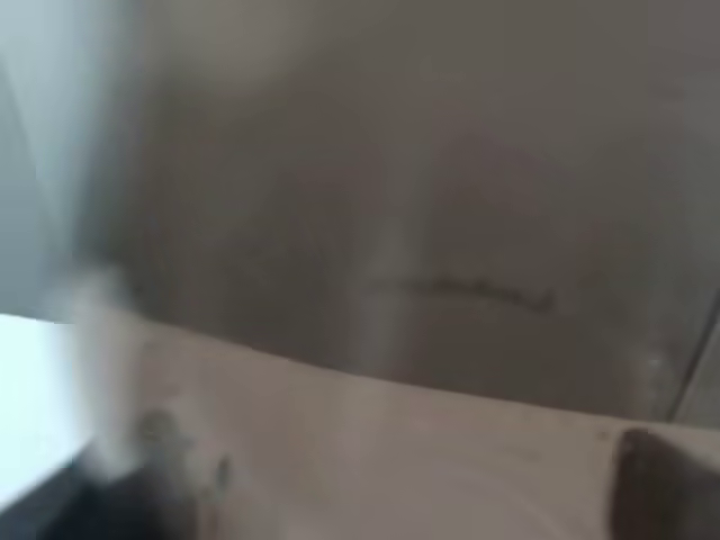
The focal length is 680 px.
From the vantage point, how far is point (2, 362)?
0.302 m

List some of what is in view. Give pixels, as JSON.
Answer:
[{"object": "bottle", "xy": [393, 225]}]

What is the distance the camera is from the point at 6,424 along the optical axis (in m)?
0.274

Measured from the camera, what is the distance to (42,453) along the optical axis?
266mm

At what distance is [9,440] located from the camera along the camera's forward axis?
0.269 m
